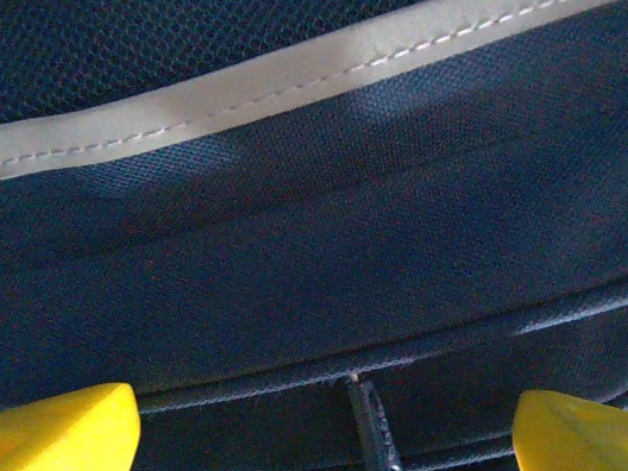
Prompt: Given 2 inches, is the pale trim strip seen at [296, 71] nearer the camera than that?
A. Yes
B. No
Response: B

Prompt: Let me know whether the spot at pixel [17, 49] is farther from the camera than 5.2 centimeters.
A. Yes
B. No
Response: A

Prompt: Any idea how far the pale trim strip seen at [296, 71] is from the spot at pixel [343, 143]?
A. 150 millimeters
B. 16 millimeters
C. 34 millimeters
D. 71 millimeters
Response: B

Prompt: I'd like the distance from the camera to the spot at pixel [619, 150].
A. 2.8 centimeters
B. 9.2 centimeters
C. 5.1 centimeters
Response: B

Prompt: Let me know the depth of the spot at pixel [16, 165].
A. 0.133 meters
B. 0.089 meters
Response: B

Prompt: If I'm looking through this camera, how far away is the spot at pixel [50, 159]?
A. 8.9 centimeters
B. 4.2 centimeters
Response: A

